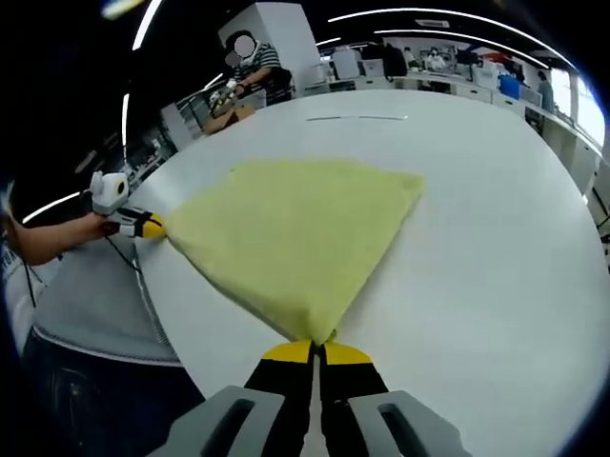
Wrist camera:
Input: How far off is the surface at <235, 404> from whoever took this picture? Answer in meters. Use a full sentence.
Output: From the lens, the surface at <235, 404> is about 0.048 m away.
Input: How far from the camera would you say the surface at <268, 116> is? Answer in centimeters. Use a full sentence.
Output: The camera is separated from the surface at <268, 116> by 79.8 cm.
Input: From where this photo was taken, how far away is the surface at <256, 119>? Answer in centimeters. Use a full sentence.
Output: The surface at <256, 119> is at a depth of 85.0 cm.
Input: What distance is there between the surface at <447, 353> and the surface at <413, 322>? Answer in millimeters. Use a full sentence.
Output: The real-world distance between the surface at <447, 353> and the surface at <413, 322> is approximately 32 mm.
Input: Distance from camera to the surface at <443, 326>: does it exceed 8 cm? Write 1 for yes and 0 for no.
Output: 1
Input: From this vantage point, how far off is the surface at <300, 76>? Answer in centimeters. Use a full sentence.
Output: The range from the camera to the surface at <300, 76> is 210.8 cm.
